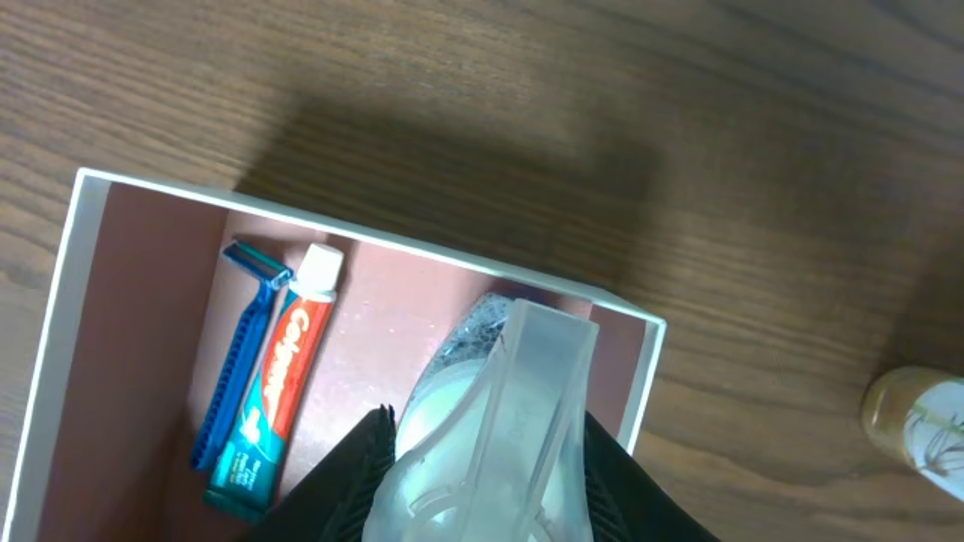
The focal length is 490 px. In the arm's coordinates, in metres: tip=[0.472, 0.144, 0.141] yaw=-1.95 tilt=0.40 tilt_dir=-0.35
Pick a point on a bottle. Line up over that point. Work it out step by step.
Bottle: pixel (912, 413)
Where the gripper would land: (476, 448)
Error right in the picture ≈ 0.191 m
Error up in the picture ≈ -0.031 m, ignoring height (the point only appears above the landing spot because of the viewpoint)
Picture right, in the arm's axes = (cos(yaw), sin(yaw)) = (cos(-1.95), sin(-1.95)) = (-0.370, -0.929)
Picture up, in the arm's axes = (-sin(yaw), cos(yaw)) = (0.929, -0.370)
Move = error right × picture right + error up × picture up = 0.191 × (-0.370, -0.929) + (-0.031) × (0.929, -0.370) = (-0.099, -0.166) m
Target = tip + move = (0.472, 0.144) + (-0.099, -0.166) = (0.373, -0.022) m
Length of the move = √((-0.099)² + (-0.166)²) = 0.193 m
Lined up to begin with (within 0.02 m)? 0.193 ≥ 0.02, so no
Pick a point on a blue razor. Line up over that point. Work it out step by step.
Blue razor: pixel (273, 273)
Where the gripper would land: (476, 448)
Error right in the picture ≈ -0.094 m
Error up in the picture ≈ 0.029 m
Picture right, in the arm's axes = (cos(yaw), sin(yaw)) = (cos(-1.95), sin(-1.95)) = (-0.370, -0.929)
Picture up, in the arm's axes = (-sin(yaw), cos(yaw)) = (0.929, -0.370)
Move = error right × picture right + error up × picture up = -0.094 × (-0.370, -0.929) + 0.029 × (0.929, -0.370) = (0.062, 0.077) m
Target = tip + move = (0.472, 0.144) + (0.062, 0.077) = (0.534, 0.221) m
Length of the move = √(0.062² + 0.077²) = 0.099 m
Lined up to begin with (within 0.02 m)? 0.099 ≥ 0.02, so no
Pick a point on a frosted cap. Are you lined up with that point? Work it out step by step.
Frosted cap: pixel (317, 276)
Where the gripper would land: (476, 448)
Error right in the picture ≈ -0.075 m
Error up in the picture ≈ 0.028 m
Picture right, in the arm's axes = (cos(yaw), sin(yaw)) = (cos(-1.95), sin(-1.95)) = (-0.370, -0.929)
Picture up, in the arm's axes = (-sin(yaw), cos(yaw)) = (0.929, -0.370)
Move = error right × picture right + error up × picture up = -0.075 × (-0.370, -0.929) + 0.028 × (0.929, -0.370) = (0.054, 0.059) m
Target = tip + move = (0.472, 0.144) + (0.054, 0.059) = (0.526, 0.203) m
Length of the move = √(0.054² + 0.059²) = 0.080 m
Lined up (within 0.02 m)? 0.080 ≥ 0.02, so no
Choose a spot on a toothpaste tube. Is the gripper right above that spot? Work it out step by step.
Toothpaste tube: pixel (238, 491)
Where the gripper would land: (476, 448)
Error right in the picture ≈ -0.119 m
Error up in the picture ≈ -0.079 m
Picture right, in the arm's axes = (cos(yaw), sin(yaw)) = (cos(-1.95), sin(-1.95)) = (-0.370, -0.929)
Picture up, in the arm's axes = (-sin(yaw), cos(yaw)) = (0.929, -0.370)
Move = error right × picture right + error up × picture up = -0.119 × (-0.370, -0.929) + (-0.079) × (0.929, -0.370) = (-0.029, 0.140) m
Target = tip + move = (0.472, 0.144) + (-0.029, 0.140) = (0.443, 0.284) m
Length of the move = √((-0.029)² + 0.140²) = 0.143 m
Lined up (within 0.02 m)? 0.143 ≥ 0.02, so no
